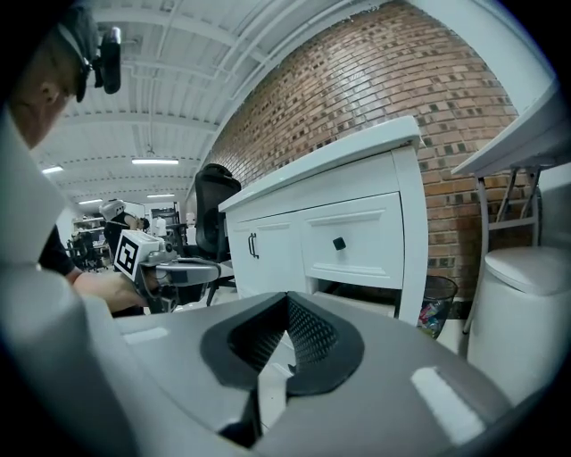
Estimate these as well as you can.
[INFO] farther of the surface at <240, 234> and the surface at <407, 262>: surface at <240, 234>
[INFO] the surface at <264, 131> z distance from camera (m): 1.204
[INFO] camera-to-surface at <403, 289> distance (m): 0.228
[INFO] the surface at <177, 181> distance from the surface at <264, 131> (m): 4.267
